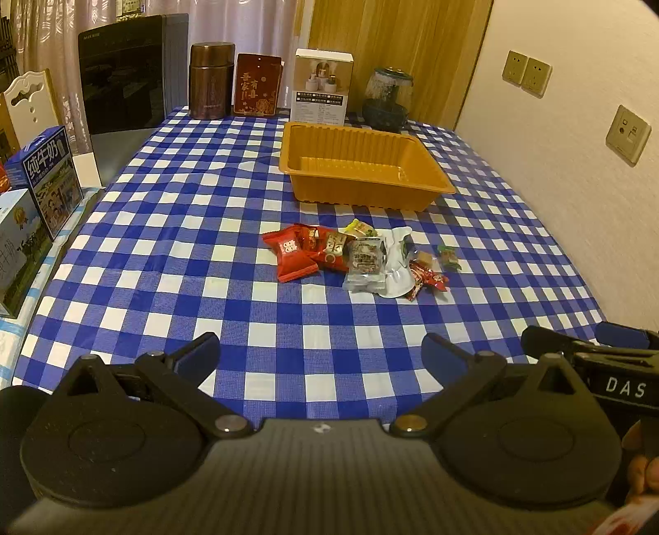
Work out how far the black appliance at (124, 74) is from the empty orange plastic tray at (437, 173). Use centimeters. Tell me briefly.
Looks like 94.4 cm.

Does the red packet at (293, 254) lie farther from the camera than the wall at (577, 165)?
No

Which has the lower depth value, the black appliance at (124, 74) or the blue checked tablecloth at (185, 255)? Tell me briefly.
Pretty sure it's the blue checked tablecloth.

